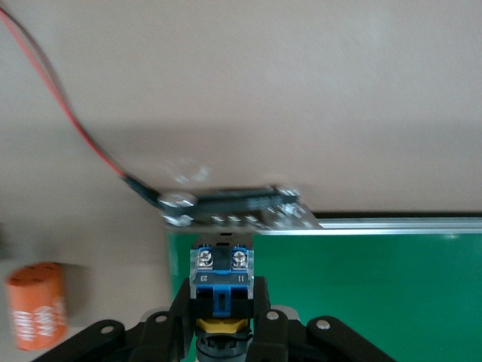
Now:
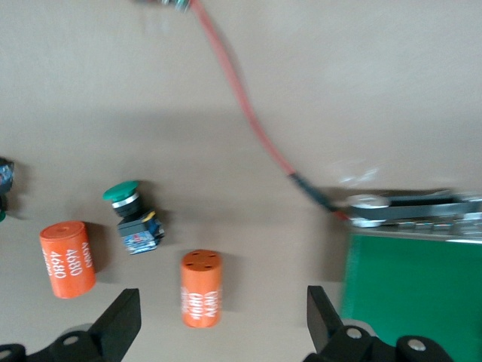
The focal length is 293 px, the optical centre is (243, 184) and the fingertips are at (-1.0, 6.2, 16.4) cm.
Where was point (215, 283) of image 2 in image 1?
[47, 297]
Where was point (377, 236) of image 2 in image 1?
[188, 233]
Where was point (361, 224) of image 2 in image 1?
[173, 223]
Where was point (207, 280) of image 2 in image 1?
[35, 294]
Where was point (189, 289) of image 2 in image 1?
[13, 307]
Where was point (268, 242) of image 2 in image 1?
[113, 248]
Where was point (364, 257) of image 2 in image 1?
[180, 255]
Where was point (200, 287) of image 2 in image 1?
[27, 304]
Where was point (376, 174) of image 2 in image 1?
[208, 173]
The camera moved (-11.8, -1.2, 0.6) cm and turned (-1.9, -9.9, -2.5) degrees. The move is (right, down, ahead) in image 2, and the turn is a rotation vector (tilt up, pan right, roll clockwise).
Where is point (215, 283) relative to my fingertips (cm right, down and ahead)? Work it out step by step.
In image 1: (47, 297)
Lens distortion: small
With the camera's turn undone = (47, 297) rotated by (1.9, 9.9, 2.5) degrees = (111, 270)
Shift in x = 111 - 215 = -104 px
Pixels from centre = 111 - 243 = -132 px
Depth = (focal length · move right - pixels from centre · move ahead) / shift = (293 · (-11.8) - (-132) · 0.6) / (-104) = (-3457.4 - (-79.2)) / (-104) = -3378.2 / (-104) = 32.5 cm
Right of the camera = (x - centre x) · depth / focal length = (215 - 243) · 32.5 / 293 = -3.1 cm
Down from the camera = (y - centre y) · depth / focal length = (283 - 184) · 32.5 / 293 = 11.0 cm
Offset = (right, down, depth) - fingertips = (-3.1, 11.0, 32.5) - (-1.0, 6.2, 16.4) = (-2.1, 4.8, 16.1) cm
Between the fingers? no
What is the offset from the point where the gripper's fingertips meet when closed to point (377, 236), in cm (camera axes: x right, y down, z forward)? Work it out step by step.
In image 1: (188, 233)
Lens distortion: small
With the camera's turn undone = (188, 233) rotated by (1.9, 9.9, 2.5) degrees = (238, 221)
Shift in x = 238 - 377 = -139 px
Pixels from centre = 238 - 243 = -5 px
Depth = (focal length · move right - pixels from centre · move ahead) / shift = (293 · (-11.8) - (-5) · 0.6) / (-139) = (-3457.4 - (-3)) / (-139) = -3454.4 / (-139) = 24.9 cm
Right of the camera = (x - centre x) · depth / focal length = (377 - 243) · 24.9 / 293 = 11.4 cm
Down from the camera = (y - centre y) · depth / focal length = (236 - 184) · 24.9 / 293 = 4.4 cm
Offset = (right, down, depth) - fingertips = (11.4, 4.4, 24.9) - (-1.0, 6.2, 16.4) = (12.4, -1.8, 8.5) cm
Between the fingers? no
